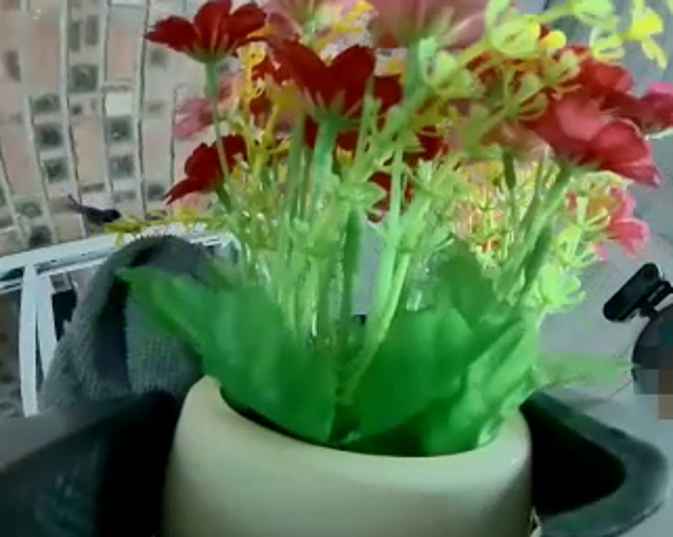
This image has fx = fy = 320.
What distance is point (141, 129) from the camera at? About 488 millimetres from the camera.
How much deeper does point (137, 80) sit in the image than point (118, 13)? The gap is 92 millimetres.
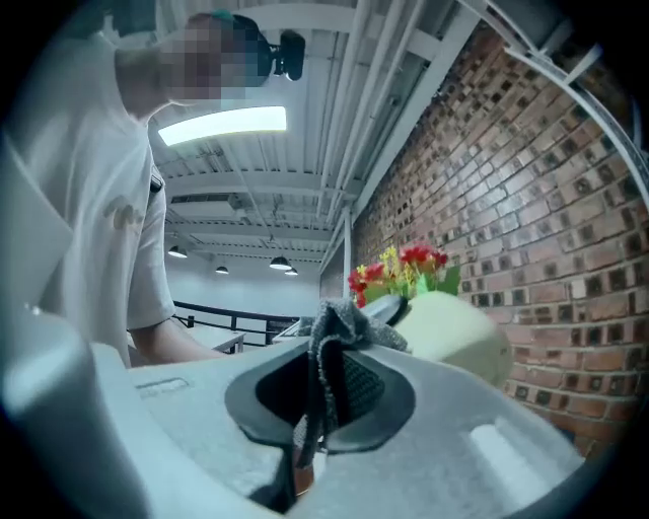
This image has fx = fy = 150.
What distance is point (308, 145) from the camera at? About 1625 millimetres from the camera.
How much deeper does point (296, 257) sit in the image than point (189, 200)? The gap is 2458 millimetres.
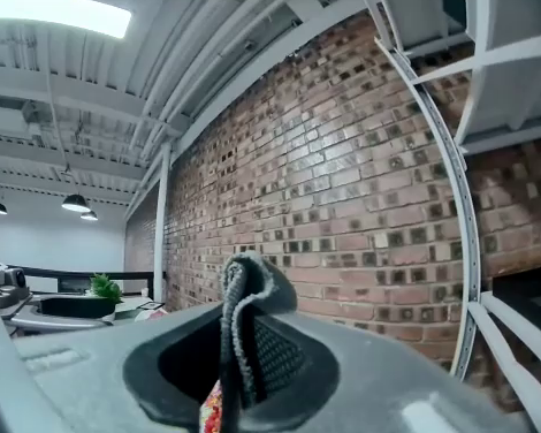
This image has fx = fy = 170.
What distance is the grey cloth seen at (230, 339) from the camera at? About 85 millimetres from the camera.
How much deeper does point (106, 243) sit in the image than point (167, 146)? The gap is 1318 millimetres.
